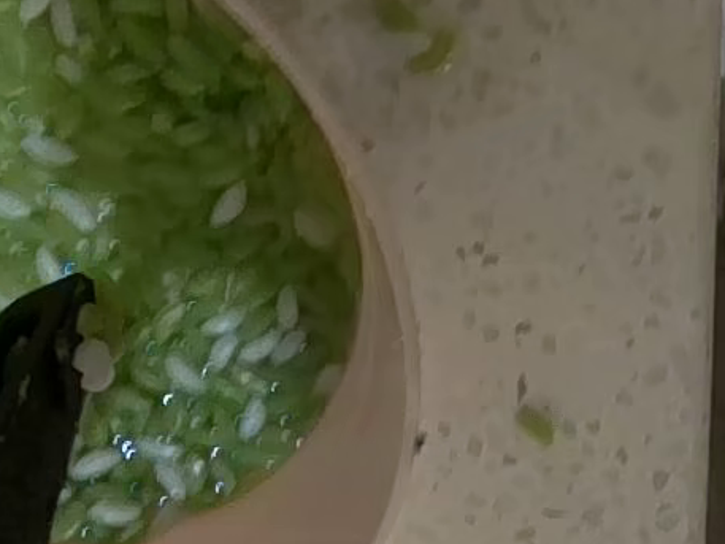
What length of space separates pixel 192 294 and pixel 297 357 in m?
0.020

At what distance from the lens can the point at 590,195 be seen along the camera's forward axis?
16.3 centimetres

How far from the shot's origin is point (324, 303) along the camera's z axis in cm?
16.5

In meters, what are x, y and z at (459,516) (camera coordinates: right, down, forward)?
(0.018, 0.045, 0.185)

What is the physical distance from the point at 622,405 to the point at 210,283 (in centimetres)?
7.3

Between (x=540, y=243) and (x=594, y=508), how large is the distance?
0.051m

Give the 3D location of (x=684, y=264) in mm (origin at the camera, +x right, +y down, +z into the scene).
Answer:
(52, -1, 165)

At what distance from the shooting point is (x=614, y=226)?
0.164 meters

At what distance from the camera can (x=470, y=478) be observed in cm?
18.2

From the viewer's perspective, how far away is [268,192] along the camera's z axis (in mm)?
162

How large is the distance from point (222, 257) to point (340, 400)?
30mm

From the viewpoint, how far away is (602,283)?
0.167 meters

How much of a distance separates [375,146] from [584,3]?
38 mm

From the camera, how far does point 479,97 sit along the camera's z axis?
0.526 feet

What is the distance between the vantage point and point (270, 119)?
0.159 m

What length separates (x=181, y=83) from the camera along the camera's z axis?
160 mm

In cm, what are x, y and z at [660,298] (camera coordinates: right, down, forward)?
(4.9, 0.5, 16.7)

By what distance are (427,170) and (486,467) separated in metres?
0.055
